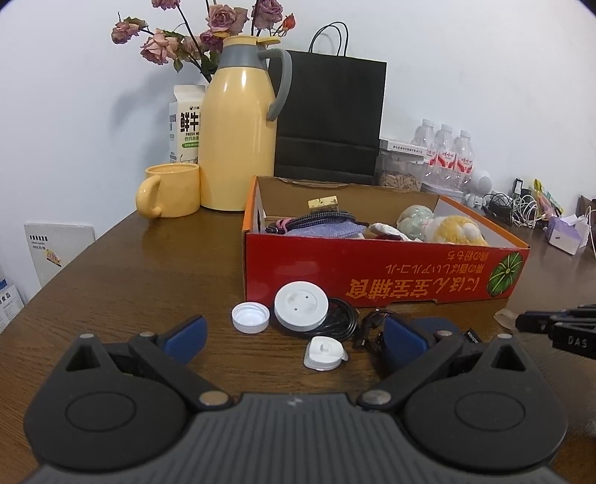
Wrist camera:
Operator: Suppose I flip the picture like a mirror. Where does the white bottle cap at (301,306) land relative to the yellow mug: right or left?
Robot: left
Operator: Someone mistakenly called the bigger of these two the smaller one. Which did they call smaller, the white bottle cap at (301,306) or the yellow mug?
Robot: the yellow mug
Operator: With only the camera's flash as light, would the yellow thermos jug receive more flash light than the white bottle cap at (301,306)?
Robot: no
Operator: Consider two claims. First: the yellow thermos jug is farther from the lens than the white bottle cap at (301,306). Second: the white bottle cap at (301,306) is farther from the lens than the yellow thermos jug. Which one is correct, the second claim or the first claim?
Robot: the first claim
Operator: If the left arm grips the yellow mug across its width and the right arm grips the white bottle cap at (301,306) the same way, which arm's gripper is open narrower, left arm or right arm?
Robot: right arm
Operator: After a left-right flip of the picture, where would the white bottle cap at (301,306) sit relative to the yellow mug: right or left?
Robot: left
